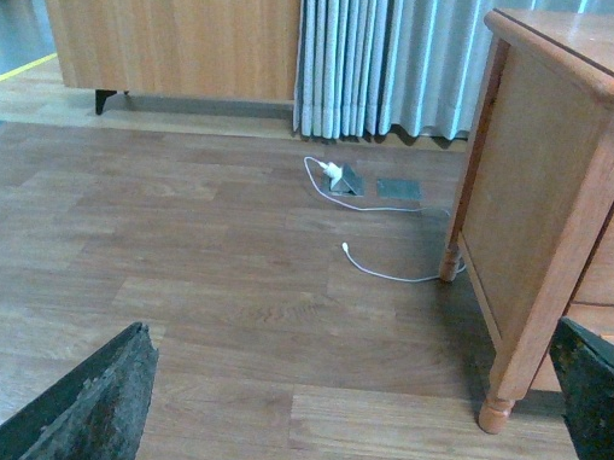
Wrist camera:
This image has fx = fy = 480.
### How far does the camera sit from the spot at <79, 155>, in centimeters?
Close to 142.2 cm.

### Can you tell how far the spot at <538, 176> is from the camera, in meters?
It's 0.574 m away.

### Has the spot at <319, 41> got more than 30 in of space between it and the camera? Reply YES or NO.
YES

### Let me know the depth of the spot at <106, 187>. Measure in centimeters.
126.5 cm.

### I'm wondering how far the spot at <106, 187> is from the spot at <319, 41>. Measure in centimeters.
Somewhere around 73.9 cm.

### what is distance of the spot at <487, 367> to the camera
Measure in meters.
The depth is 0.819 m.

